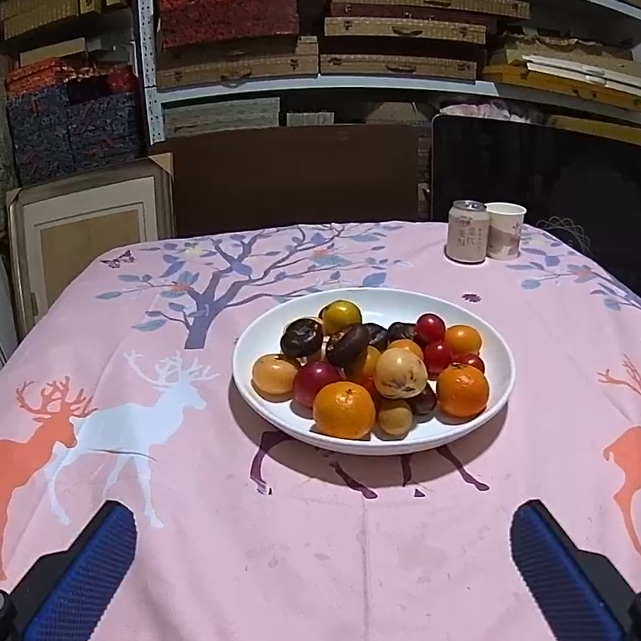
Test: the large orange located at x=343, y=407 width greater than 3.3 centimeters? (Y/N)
Y
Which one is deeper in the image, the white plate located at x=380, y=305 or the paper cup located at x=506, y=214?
the paper cup
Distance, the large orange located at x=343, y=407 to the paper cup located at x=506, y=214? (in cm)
roughly 49.9 centimeters
